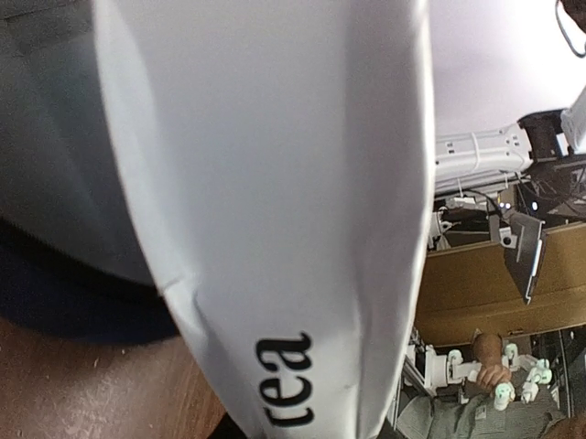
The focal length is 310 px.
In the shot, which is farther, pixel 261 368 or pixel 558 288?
pixel 558 288

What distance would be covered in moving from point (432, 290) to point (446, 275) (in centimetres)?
19.3

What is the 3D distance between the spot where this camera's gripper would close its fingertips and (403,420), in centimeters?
92.1

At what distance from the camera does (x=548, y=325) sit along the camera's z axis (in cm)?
217.9

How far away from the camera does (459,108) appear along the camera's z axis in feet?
1.79

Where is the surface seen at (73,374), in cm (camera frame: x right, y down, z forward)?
(-14.8, 9.5, 14.8)

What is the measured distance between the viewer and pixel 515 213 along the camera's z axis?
672mm

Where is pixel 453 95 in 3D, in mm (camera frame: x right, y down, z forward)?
(306, -267, 528)

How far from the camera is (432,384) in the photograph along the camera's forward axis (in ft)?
2.82

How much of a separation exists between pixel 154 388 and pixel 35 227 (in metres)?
0.14

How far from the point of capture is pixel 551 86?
44.4 centimetres

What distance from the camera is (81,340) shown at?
0.523 feet

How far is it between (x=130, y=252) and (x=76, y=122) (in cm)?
10.9

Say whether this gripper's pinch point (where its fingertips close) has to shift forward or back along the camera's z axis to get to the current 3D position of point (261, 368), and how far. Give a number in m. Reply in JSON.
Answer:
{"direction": "back", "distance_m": 0.031}

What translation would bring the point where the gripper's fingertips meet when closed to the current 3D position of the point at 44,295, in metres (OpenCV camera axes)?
(-0.162, -0.011, 0.051)

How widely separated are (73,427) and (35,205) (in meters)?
0.15

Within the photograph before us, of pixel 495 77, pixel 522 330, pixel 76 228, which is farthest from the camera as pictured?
pixel 522 330

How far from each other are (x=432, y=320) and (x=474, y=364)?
1887 mm

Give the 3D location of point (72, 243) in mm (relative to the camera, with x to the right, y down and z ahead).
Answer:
(-154, 10, 169)

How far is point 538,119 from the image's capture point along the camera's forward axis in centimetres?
33.7

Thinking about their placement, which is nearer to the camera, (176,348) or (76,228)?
(76,228)

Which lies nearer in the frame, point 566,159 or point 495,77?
point 566,159

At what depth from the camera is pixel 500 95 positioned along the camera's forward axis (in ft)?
1.64

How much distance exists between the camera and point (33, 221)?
14.5cm

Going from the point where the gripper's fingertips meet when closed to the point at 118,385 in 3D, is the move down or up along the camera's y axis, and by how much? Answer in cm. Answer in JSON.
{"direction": "down", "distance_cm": 5.8}

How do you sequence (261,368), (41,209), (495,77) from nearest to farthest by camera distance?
(261,368) → (41,209) → (495,77)

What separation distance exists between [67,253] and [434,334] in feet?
9.92
